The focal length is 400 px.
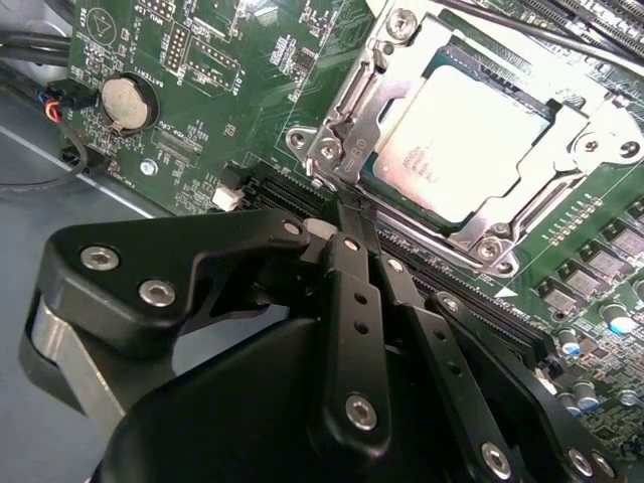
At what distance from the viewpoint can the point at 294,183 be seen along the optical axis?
0.159 m

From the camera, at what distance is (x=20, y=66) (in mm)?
182

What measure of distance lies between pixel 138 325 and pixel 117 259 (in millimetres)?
15

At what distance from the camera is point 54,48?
0.168 metres

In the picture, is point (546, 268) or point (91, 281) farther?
point (546, 268)

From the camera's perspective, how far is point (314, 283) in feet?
0.359

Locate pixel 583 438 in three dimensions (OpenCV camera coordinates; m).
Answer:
(0.056, 0.042, 0.084)

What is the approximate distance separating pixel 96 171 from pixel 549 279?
193mm

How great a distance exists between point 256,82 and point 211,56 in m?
0.018

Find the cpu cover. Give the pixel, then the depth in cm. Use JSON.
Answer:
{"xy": [348, 137], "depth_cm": 13.8}

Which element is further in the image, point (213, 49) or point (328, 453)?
point (213, 49)

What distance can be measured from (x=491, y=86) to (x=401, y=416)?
0.099 metres

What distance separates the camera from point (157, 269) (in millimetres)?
74

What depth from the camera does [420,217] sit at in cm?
15.1

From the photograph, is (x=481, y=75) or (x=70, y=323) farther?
(x=481, y=75)

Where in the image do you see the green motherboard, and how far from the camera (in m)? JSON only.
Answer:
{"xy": [201, 59], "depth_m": 0.145}

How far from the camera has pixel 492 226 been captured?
144mm

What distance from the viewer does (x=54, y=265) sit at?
0.066 metres

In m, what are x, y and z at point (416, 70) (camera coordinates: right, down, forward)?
(0.030, -0.052, 0.123)
